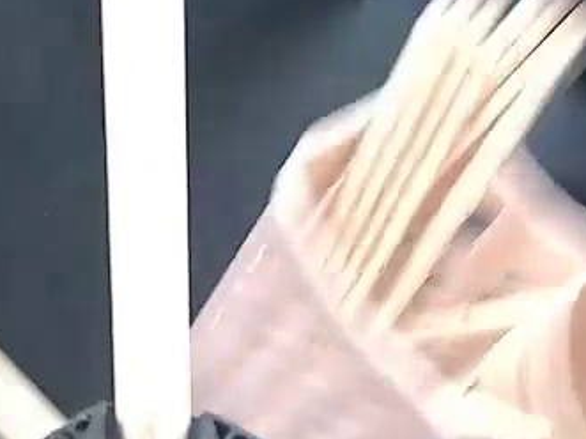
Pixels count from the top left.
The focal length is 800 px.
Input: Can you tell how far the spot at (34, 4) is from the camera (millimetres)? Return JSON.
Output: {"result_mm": 371}
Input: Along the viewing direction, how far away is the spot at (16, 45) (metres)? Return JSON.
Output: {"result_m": 0.359}
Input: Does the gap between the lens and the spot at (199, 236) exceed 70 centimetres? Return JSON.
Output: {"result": false}
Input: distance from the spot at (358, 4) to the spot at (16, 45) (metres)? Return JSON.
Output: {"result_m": 0.188}
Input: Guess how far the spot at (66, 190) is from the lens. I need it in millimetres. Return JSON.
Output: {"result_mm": 335}
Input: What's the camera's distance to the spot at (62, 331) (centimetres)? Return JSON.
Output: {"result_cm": 30.7}
